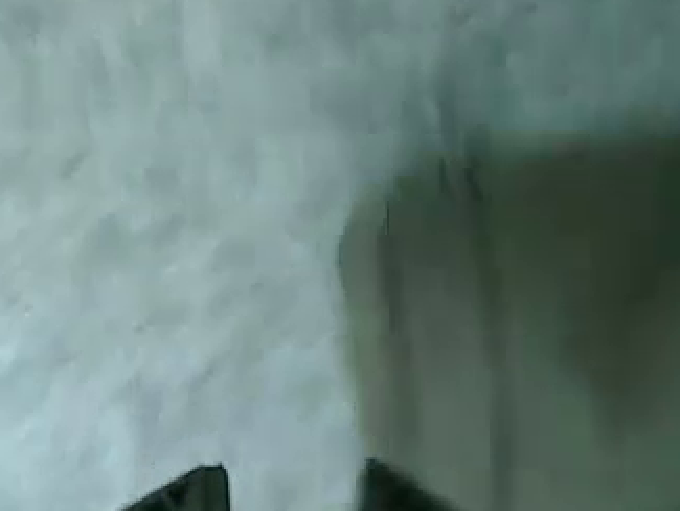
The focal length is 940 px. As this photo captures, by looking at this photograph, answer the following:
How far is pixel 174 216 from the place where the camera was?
0.746 feet

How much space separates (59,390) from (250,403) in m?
0.050

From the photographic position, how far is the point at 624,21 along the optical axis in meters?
0.209

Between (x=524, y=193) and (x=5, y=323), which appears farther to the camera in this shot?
(x=5, y=323)

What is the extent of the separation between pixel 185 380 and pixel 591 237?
0.100 metres

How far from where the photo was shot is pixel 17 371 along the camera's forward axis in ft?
0.775

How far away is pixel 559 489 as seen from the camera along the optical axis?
0.212m

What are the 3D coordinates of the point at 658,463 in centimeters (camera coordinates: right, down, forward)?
(6.9, 4.6, 20.8)

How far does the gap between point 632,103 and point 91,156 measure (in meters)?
0.125

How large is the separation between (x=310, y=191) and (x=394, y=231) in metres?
0.022

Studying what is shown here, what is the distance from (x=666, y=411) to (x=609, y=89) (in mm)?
70

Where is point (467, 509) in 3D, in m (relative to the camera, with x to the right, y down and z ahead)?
(0.029, 0.059, 0.215)

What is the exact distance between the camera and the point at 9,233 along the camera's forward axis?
0.236 m

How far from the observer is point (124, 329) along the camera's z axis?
0.230 m

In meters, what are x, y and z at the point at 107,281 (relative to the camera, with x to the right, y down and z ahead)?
(-0.057, 0.006, 0.231)

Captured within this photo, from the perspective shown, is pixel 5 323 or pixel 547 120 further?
pixel 5 323

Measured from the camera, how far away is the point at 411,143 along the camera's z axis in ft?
0.711

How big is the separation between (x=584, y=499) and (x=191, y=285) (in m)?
0.103

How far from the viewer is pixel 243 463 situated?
0.225 m

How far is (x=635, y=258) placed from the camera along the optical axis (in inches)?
8.21
